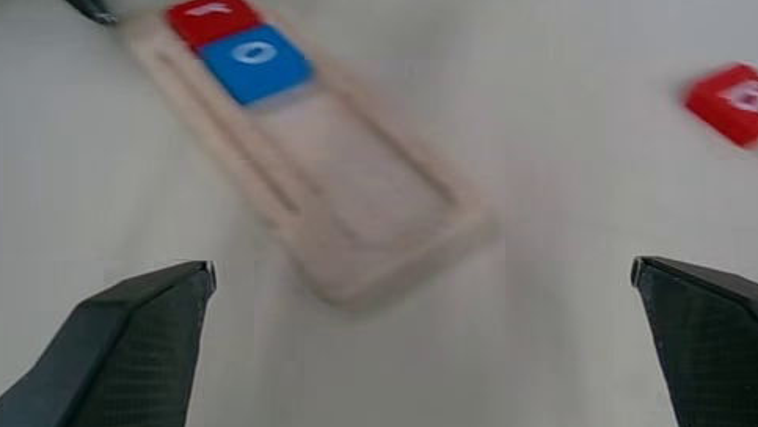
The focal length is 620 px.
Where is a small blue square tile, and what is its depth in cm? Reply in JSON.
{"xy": [256, 62], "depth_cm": 24.2}
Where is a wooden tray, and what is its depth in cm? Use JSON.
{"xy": [358, 197], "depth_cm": 20.7}
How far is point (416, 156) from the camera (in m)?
0.218
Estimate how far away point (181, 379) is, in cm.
8.9
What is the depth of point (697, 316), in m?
0.085
